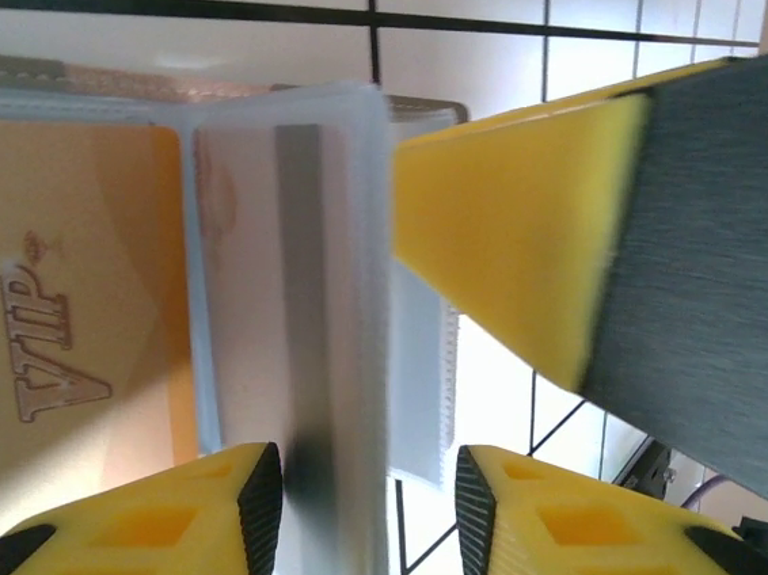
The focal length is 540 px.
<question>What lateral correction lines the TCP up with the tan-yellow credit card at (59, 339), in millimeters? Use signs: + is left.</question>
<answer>55</answer>
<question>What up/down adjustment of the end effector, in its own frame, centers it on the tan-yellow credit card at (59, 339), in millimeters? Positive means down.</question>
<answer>-20</answer>
